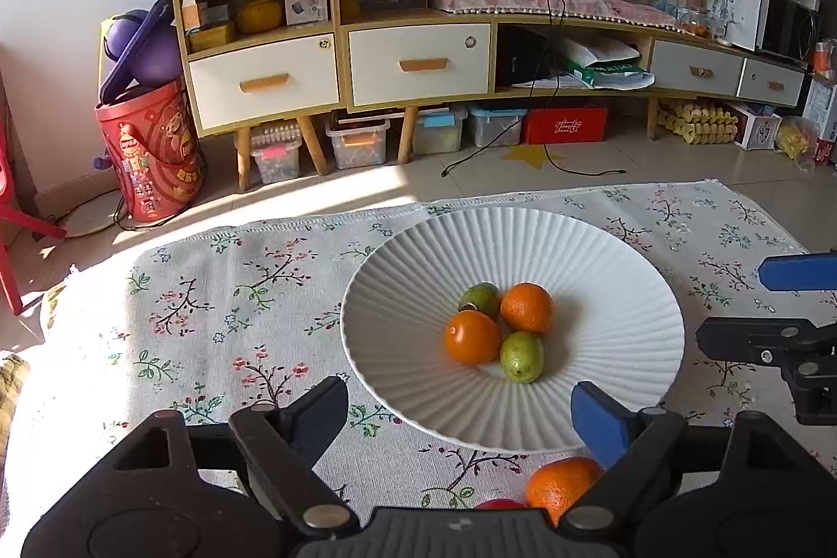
If a short strip of tape had to go all the way around its width, which is it less likely to reach around, the white plate located at x=615, y=334 or the orange tomato located at x=471, y=337? Return JSON.
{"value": "the white plate"}
If the arm's fingers were set just wide enough for the orange tomato located at x=471, y=337, would they be too wide for the white plate located at x=615, y=334? Return JSON.
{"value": "no"}
